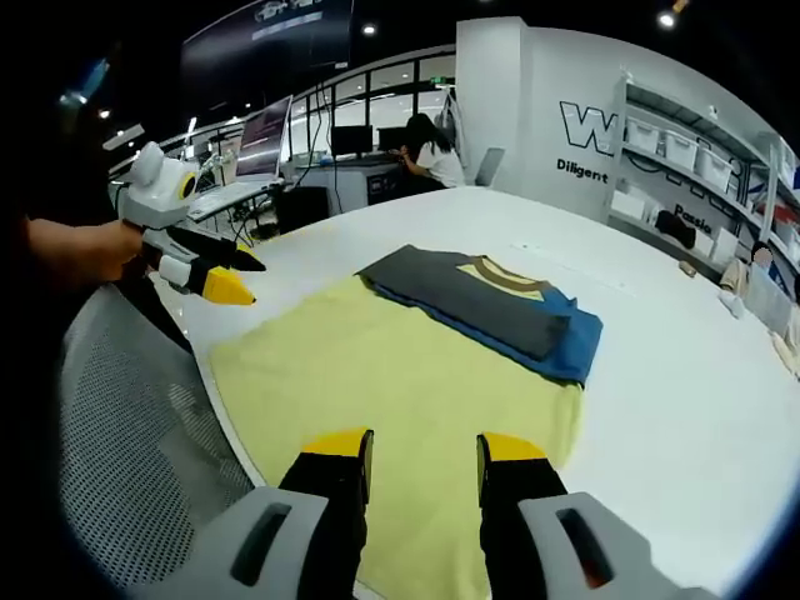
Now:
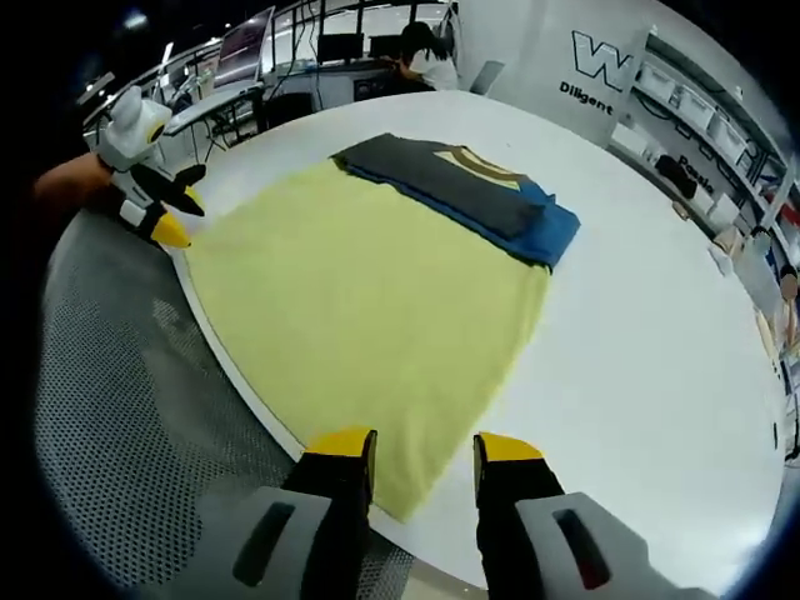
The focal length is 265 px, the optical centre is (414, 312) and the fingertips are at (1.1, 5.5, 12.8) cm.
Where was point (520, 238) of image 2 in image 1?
[550, 356]
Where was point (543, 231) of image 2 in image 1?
[571, 346]
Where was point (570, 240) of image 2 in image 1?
[596, 346]
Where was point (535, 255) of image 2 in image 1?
[566, 374]
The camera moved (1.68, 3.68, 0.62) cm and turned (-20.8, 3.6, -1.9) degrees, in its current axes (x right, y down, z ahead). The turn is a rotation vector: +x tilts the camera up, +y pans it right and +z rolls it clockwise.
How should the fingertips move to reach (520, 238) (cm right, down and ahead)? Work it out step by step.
In image 1: (550, 356)
Lens distortion: too large to triangulate
Depth by eye ≈ 26.0 cm
Right of the camera ≈ 11.4 cm
Down from the camera ≈ -8.0 cm
Offset = (right, down, depth) − fingertips = (11.4, -8.0, 26.0) − (1.1, 5.5, 12.8) = (10.3, -13.5, 13.2) cm
If I closed now, would that point be between the fingertips? no
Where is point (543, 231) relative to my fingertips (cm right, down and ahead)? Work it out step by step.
In image 1: (571, 346)
Lens distortion: too large to triangulate
Depth by eye ≈ 26.1 cm
Right of the camera ≈ 14.4 cm
Down from the camera ≈ -9.0 cm
Offset = (right, down, depth) − fingertips = (14.4, -9.0, 26.1) − (1.1, 5.5, 12.8) = (13.3, -14.5, 13.3) cm
If I closed now, would that point be between the fingertips? no
